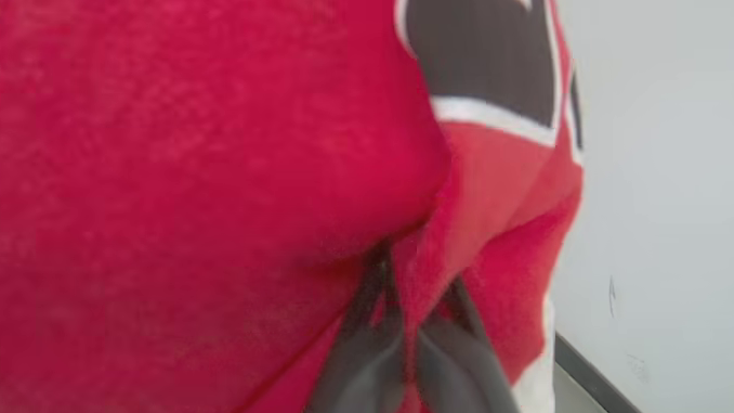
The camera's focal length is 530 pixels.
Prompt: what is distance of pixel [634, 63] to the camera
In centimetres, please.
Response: 71.6 cm

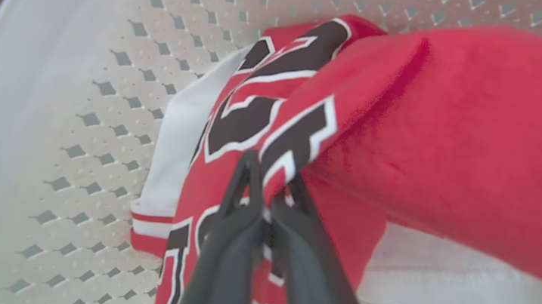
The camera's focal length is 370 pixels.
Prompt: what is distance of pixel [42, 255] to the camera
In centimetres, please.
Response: 15.2 cm

